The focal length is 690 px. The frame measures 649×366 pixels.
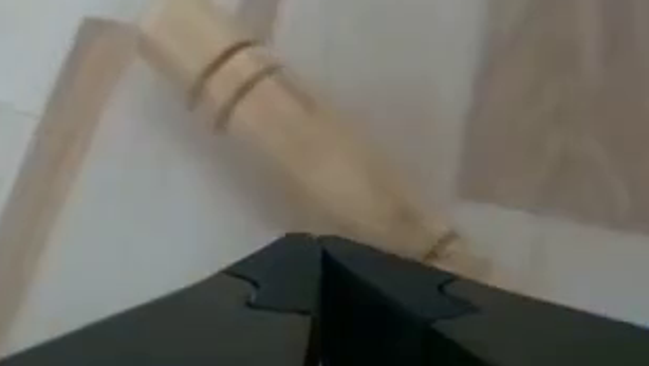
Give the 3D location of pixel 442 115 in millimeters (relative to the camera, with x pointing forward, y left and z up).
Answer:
(142, -24, 14)

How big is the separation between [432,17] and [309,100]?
0.045 m

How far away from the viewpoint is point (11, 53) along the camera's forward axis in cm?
14.6

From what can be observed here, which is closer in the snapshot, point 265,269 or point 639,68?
point 265,269

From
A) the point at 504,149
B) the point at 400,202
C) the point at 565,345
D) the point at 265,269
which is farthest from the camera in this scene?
the point at 504,149

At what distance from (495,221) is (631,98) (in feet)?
0.129

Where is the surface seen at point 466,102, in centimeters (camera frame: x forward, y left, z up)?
(14.4, -2.8, 1.7)

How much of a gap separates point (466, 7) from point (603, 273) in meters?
0.062

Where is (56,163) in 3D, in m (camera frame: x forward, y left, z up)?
(0.137, 0.055, 0.004)

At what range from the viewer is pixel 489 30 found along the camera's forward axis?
150 millimetres

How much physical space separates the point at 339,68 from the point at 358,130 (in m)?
0.015

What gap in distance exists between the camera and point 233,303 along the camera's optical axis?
6.3cm

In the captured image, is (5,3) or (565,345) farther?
(5,3)

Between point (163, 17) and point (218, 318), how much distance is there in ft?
0.268

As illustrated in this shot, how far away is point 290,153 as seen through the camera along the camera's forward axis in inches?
4.64

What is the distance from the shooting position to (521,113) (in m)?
0.143

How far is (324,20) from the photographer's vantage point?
0.150 meters

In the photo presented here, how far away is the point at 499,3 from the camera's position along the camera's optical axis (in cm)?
15.3

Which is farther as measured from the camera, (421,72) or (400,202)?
(421,72)

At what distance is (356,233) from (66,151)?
6.4 centimetres

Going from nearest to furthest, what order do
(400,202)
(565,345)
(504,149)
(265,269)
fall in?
(565,345), (265,269), (400,202), (504,149)

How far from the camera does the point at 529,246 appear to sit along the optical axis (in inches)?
5.23

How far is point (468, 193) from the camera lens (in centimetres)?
13.6
